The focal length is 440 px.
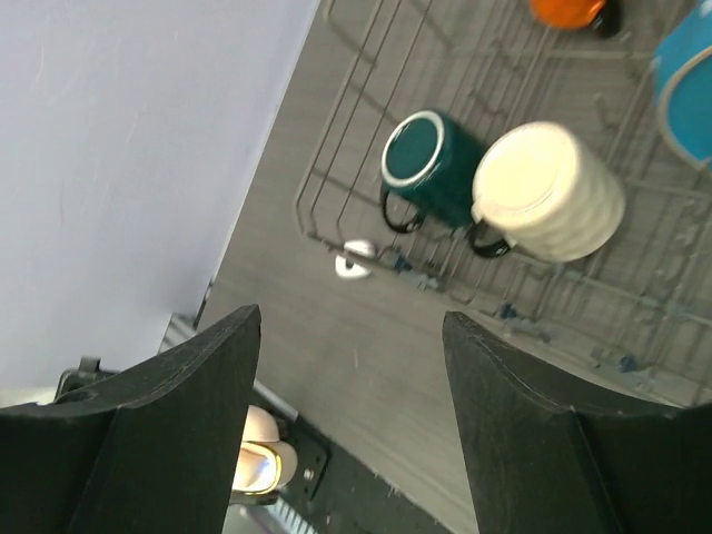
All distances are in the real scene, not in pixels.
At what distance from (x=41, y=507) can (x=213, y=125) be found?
72.8 centimetres

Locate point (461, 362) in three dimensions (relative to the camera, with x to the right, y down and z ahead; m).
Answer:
(0.029, 0.027, 0.123)

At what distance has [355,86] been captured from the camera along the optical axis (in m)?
0.60

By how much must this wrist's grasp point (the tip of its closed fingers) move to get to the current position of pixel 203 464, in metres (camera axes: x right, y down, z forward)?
(-0.032, 0.026, -0.053)

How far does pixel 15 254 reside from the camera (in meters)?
0.56

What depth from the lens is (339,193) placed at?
58.4 cm

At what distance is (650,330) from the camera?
35.1cm

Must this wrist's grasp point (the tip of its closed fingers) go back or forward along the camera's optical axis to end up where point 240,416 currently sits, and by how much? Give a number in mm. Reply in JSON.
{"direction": "back", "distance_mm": 23}

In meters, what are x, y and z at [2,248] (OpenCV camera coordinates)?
(-0.454, -0.023, 0.551)

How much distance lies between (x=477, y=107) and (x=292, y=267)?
0.31 metres

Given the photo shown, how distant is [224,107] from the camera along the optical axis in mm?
708

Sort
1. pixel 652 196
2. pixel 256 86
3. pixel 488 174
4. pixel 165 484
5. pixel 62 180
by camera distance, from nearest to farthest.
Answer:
pixel 165 484
pixel 488 174
pixel 652 196
pixel 62 180
pixel 256 86

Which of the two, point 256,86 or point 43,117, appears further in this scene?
point 256,86

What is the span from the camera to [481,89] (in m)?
0.48

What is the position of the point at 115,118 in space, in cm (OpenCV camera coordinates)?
(-33.7, -20.6, 59.9)

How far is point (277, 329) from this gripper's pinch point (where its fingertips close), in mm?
470

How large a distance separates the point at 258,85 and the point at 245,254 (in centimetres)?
29.8

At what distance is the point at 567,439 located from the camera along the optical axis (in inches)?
2.41

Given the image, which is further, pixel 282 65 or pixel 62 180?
pixel 282 65

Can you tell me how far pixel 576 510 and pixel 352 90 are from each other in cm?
61.4

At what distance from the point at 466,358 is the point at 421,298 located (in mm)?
366

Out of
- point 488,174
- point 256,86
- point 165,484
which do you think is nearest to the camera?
point 165,484

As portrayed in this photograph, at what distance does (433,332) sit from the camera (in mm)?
464

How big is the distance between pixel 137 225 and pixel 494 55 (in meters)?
0.55

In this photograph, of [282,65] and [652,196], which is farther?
[282,65]

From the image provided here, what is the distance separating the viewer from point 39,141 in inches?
21.46

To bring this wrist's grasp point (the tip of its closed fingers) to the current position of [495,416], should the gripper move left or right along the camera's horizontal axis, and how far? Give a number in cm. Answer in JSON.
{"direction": "right", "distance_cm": 3.2}
